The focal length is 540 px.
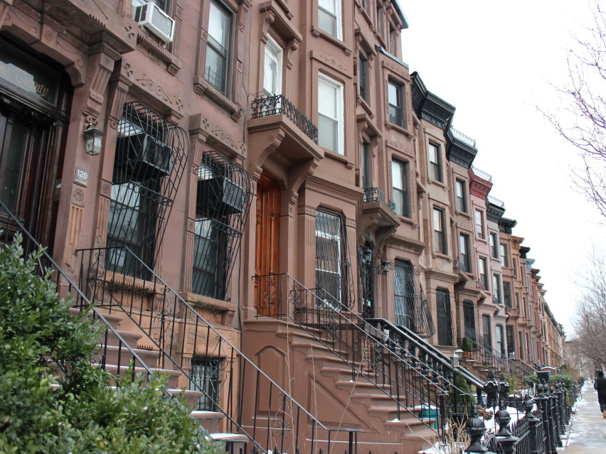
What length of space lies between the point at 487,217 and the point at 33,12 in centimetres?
3506

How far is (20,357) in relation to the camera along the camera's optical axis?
3.26 metres

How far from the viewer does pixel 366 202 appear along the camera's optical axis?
50.3 ft

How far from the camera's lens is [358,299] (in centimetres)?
1393

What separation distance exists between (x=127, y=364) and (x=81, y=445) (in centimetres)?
333

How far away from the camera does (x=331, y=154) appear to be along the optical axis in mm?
13546

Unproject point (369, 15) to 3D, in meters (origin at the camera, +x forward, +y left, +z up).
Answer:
(18.73, -2.31, 7.35)

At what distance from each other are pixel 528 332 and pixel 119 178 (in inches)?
1808

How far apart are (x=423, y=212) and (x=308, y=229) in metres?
11.0

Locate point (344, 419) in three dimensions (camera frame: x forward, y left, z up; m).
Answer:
(8.84, -0.68, -3.14)

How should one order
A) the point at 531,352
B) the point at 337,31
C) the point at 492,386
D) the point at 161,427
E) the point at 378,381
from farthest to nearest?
1. the point at 531,352
2. the point at 337,31
3. the point at 378,381
4. the point at 492,386
5. the point at 161,427

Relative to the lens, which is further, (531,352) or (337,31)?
(531,352)

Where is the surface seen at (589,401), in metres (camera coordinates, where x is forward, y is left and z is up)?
(36.07, -19.24, -11.71)

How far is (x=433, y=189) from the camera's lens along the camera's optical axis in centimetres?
2395

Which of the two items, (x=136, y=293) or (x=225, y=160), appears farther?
(x=225, y=160)

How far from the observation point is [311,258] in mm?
12183

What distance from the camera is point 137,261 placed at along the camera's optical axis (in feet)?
26.6

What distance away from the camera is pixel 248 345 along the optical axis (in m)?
9.79

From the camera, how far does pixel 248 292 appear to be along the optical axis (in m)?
10.3

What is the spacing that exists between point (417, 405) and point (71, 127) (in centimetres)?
770

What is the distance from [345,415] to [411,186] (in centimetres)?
1161

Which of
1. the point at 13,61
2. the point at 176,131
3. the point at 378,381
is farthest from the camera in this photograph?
the point at 378,381

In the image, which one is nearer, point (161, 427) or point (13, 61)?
point (161, 427)
